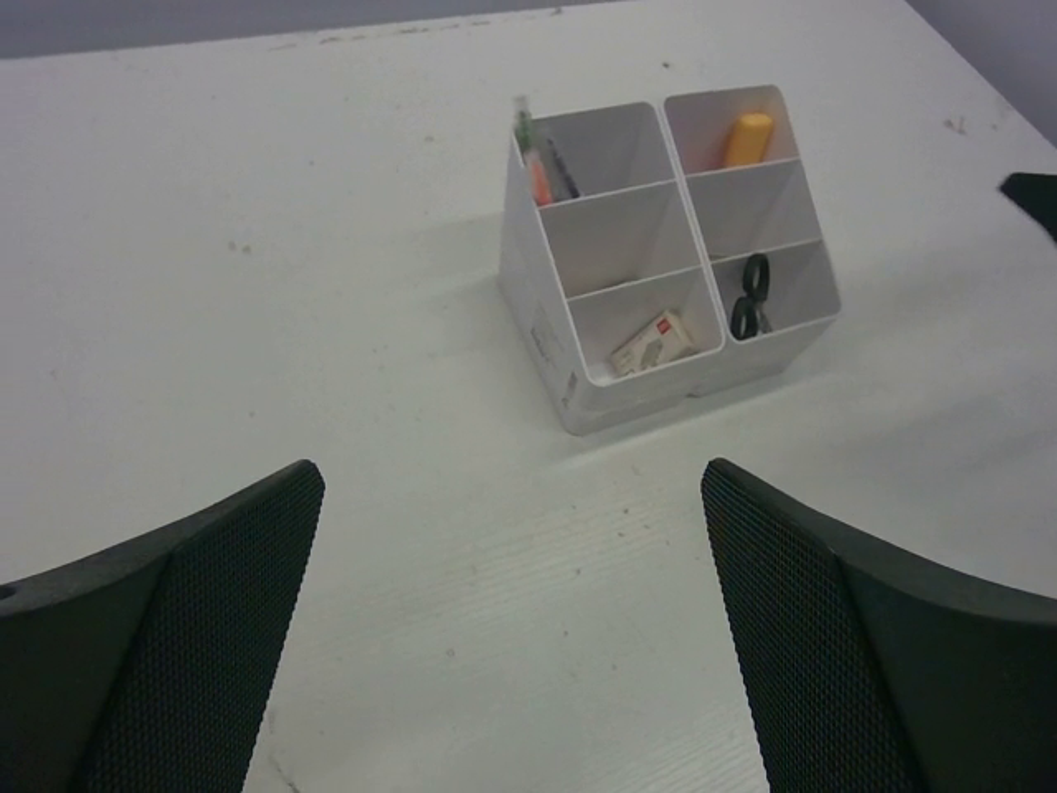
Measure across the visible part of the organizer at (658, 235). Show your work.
Real size ≈ 19.0 cm
Edge pixels: (616, 105), (700, 394)
Apparent size = √((700 - 616)² + (394 - 105)²) = 301 px
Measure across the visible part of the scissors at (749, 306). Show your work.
Real size ≈ 5.1 cm
Edge pixels: (748, 257), (750, 337)
Apparent size = √((750 - 748)² + (337 - 257)²) = 80 px
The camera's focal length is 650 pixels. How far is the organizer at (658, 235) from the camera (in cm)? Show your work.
Depth = focal length × real size / apparent size = 650 × 19.0 / 301 = 41.0 cm
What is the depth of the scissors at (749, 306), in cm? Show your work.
Depth = focal length × real size / apparent size = 650 × 5.1 / 80 = 41.4 cm
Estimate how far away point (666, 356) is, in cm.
41.2
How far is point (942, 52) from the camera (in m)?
0.720
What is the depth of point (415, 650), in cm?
34.9
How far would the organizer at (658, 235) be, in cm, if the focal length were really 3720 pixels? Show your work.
Depth = focal length × real size / apparent size = 3720 × 19.0 / 301 = 234.8 cm
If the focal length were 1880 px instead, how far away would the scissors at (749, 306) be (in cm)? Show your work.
Depth = focal length × real size / apparent size = 1880 × 5.1 / 80 = 119.8 cm
